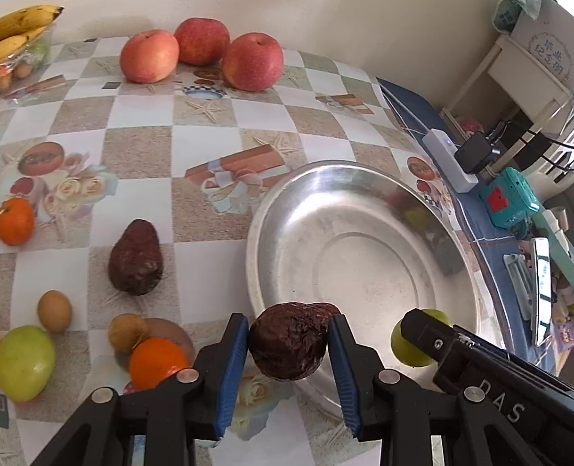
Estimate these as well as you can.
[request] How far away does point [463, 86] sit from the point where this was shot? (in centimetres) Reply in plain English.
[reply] Roughly 53.7 cm.
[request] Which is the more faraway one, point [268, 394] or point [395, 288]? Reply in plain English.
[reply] I think point [395, 288].
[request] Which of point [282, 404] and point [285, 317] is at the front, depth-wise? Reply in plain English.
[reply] Point [285, 317], by the look of it.
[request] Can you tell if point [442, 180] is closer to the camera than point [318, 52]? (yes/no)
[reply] yes
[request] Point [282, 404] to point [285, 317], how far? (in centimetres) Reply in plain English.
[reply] Roughly 10.1 cm.
